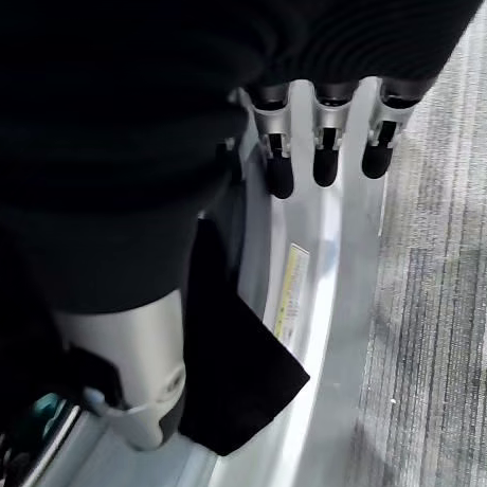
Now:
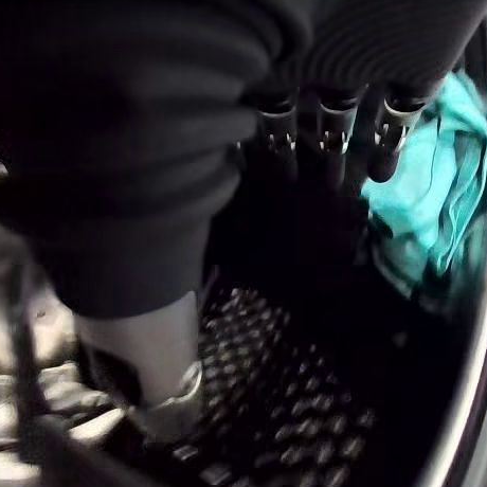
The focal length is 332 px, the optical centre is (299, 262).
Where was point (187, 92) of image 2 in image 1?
on the gripper
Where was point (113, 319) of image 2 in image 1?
on the gripper
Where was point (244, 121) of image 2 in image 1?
on the gripper
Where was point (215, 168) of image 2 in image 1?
on the gripper
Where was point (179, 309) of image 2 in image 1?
on the gripper
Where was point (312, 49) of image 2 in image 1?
on the gripper
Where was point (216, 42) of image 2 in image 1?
on the gripper
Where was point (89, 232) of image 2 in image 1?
on the gripper
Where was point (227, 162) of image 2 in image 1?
on the gripper
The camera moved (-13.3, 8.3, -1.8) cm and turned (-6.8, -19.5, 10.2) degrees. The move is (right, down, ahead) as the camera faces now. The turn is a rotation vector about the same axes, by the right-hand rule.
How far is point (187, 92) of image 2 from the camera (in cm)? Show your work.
Same point in image 1: it moves with the camera, so can't triangulate
Estimated depth ≈ 4.9 cm
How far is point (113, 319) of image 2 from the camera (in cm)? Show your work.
Same point in image 1: it moves with the camera, so can't triangulate
Estimated depth ≈ 6.0 cm
